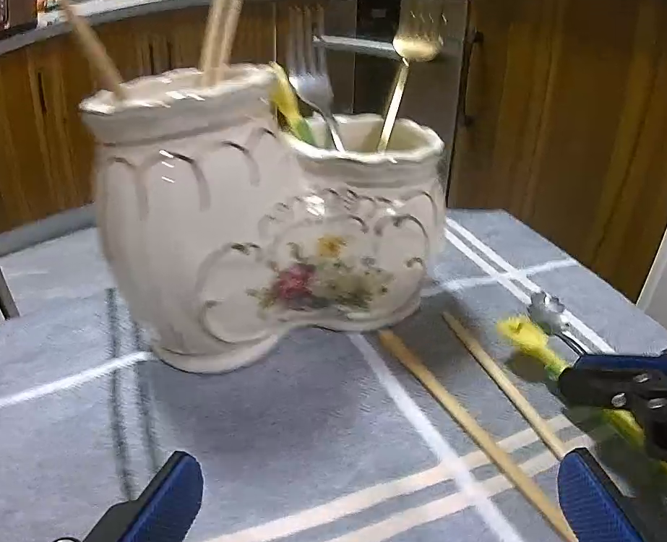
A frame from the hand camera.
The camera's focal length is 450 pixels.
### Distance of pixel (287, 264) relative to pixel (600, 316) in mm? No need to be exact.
199 millimeters

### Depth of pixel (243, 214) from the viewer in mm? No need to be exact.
170 millimeters

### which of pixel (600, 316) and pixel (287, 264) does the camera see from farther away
pixel (600, 316)

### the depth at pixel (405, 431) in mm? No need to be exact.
181 millimeters

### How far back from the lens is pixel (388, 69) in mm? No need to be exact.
819 millimeters

